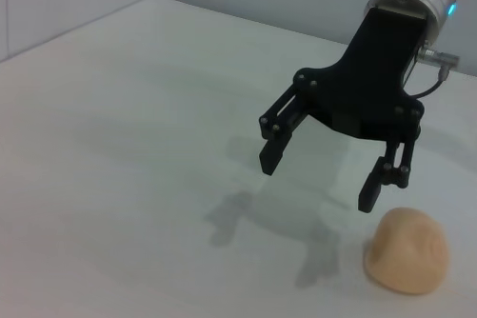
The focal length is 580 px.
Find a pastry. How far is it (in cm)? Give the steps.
Location: (408, 251)
Edge pixels: (387, 288), (432, 218)
Apparent size = √((432 - 387)² + (288 - 218)²) = 83 px
Physical size ≈ 5.9 cm
Depth = focal length × physical size / apparent size = 580 × 5.9 / 83 = 41.2 cm
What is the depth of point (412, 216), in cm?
41.2
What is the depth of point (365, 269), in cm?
41.8
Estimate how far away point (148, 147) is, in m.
0.510
